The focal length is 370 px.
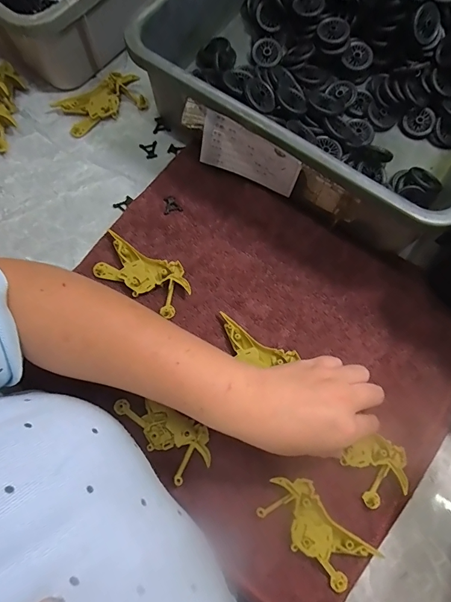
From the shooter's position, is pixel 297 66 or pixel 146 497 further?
pixel 297 66

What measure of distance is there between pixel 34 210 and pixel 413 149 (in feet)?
1.451

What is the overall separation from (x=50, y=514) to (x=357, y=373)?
0.242m

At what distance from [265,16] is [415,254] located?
13.68 inches

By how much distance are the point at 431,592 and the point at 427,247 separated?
1.068 feet

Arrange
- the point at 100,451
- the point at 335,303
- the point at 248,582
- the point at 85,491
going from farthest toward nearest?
the point at 335,303 → the point at 248,582 → the point at 100,451 → the point at 85,491

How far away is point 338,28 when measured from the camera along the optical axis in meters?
0.433

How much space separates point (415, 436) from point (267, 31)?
0.497m

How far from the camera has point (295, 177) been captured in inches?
14.38

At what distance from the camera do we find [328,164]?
1.037 feet

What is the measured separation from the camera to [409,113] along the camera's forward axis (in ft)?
1.425

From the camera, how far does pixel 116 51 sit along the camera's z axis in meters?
0.458

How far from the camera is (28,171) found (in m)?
0.431

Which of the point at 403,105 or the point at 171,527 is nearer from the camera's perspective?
the point at 171,527

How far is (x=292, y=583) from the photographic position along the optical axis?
1.005 feet

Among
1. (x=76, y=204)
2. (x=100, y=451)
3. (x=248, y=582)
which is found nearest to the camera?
(x=100, y=451)

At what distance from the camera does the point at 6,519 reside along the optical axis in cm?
18.5

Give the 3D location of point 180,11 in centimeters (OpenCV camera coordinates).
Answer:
(-4.7, -30.1, 38.6)

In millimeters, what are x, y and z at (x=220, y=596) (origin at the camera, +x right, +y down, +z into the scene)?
(-4, 206, 257)

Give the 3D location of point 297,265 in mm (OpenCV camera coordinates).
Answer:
(76, -38, 393)

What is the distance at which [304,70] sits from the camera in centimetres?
44.2

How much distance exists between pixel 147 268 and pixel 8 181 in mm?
205
